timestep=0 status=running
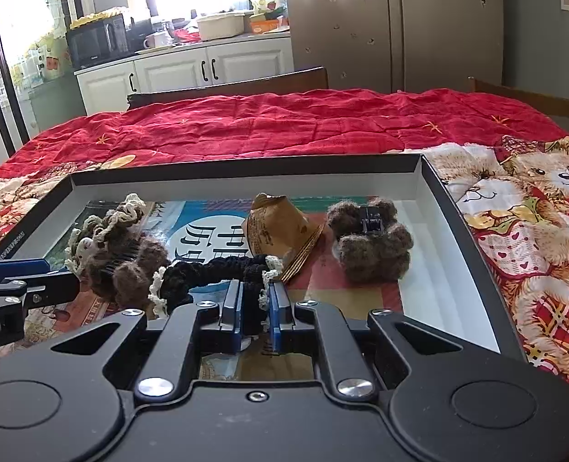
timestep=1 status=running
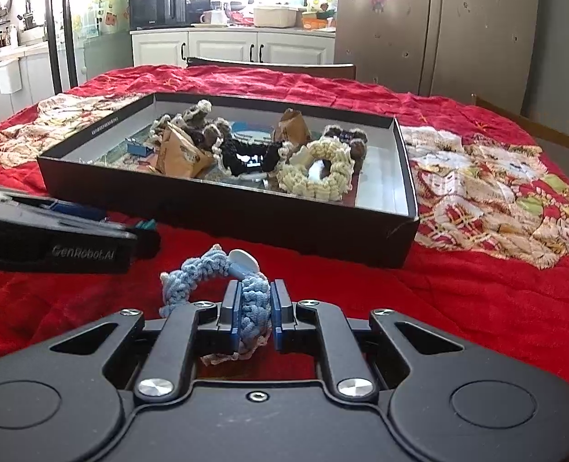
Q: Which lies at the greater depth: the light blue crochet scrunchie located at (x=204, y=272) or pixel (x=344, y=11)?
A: Pixel (x=344, y=11).
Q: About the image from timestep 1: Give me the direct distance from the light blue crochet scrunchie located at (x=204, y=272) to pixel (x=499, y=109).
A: Roughly 0.812 meters.
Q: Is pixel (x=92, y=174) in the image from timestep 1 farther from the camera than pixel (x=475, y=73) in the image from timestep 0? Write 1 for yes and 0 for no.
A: 0
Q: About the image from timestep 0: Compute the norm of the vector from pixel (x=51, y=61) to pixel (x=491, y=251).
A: Roughly 2.349 meters.
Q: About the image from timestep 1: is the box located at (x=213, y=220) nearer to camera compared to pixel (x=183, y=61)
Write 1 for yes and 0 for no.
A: 1
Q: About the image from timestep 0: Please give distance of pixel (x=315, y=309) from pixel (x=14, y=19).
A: Roughly 2.287 meters.
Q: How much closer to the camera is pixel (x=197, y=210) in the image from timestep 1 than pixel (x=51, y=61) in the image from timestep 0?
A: 1.329 meters.
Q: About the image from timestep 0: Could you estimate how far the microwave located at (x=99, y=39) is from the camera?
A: Roughly 1.547 meters.
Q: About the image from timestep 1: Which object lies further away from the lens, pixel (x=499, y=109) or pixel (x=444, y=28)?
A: Pixel (x=444, y=28).
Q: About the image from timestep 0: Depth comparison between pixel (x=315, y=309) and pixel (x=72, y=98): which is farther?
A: Pixel (x=72, y=98).
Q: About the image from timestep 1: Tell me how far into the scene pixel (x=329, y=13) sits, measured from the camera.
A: Roughly 1.657 meters.
